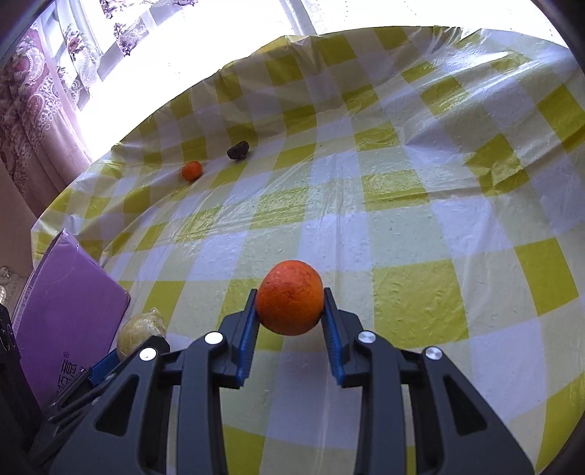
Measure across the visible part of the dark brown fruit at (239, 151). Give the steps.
Real span ≈ 3.8 cm
Opposite edges: (229, 158), (249, 146)
Apparent span = √((249 - 229)² + (158 - 146)²) = 23 px
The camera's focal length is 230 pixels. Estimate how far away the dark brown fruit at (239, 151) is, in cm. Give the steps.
Distance = focal length · real span / apparent span = 230 · 3.8 / 23 = 38.0 cm
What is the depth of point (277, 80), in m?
0.333
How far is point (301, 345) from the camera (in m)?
0.125
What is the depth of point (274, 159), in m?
0.316
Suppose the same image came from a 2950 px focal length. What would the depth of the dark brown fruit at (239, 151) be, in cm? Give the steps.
Distance = focal length · real span / apparent span = 2950 · 3.8 / 23 = 487.4 cm
